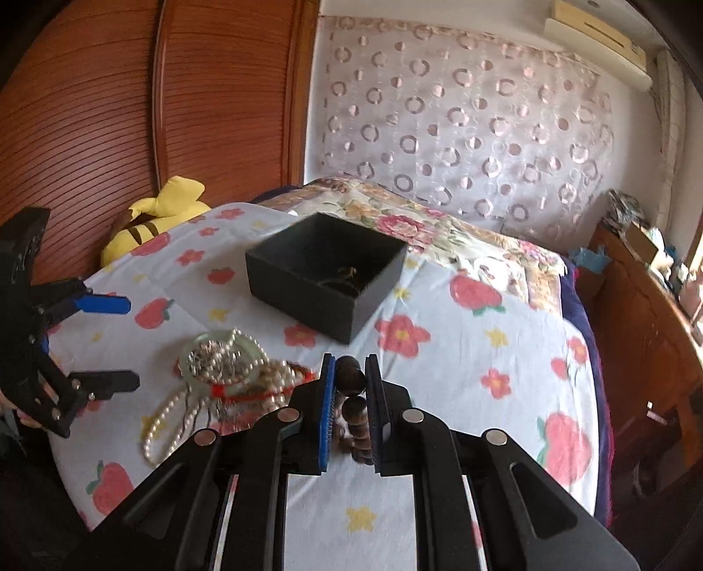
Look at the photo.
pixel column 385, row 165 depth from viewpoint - 1964 mm
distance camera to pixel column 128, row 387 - 129 mm
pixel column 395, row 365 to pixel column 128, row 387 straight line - 218 mm
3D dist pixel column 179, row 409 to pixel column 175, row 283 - 182 mm
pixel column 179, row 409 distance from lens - 173 mm
